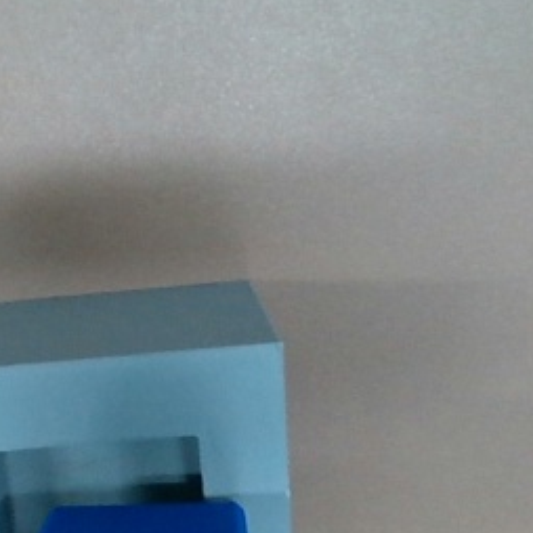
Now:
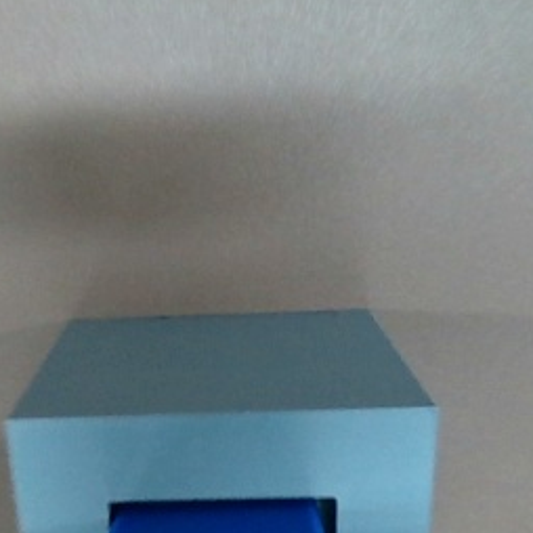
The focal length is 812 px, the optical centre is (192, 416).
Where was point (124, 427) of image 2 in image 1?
out of view
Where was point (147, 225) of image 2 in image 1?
[35, 210]
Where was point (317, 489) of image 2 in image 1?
[183, 431]
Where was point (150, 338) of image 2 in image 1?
[38, 314]
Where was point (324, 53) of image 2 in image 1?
[187, 41]
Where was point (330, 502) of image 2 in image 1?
[198, 444]
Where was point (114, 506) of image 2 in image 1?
out of view
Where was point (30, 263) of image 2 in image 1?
out of view
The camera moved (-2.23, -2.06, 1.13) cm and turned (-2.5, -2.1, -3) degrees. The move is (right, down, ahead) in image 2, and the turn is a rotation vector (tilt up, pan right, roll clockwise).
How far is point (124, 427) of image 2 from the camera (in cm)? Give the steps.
Match in image 1: out of view, so can't triangulate
Depth by eye ≈ 17.1 cm
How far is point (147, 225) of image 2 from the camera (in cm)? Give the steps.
Match in image 1: (35, 210)
Lens distortion: small
With the camera's turn undone = (35, 210) rotated by (2.5, 2.1, 3) degrees = (76, 166)
Disparity in x = 76 - 147 = -71 px
Pixels from centre = 76 - 192 = -116 px
Depth = (focal length * move right - pixels from centre * move ahead) / disparity = (812 * (-2.23) - (-116) * 1.13) / (-71) = (-1810.76 - (-131.08)) / (-71) = -1679.68 / (-71) = 23.7 cm
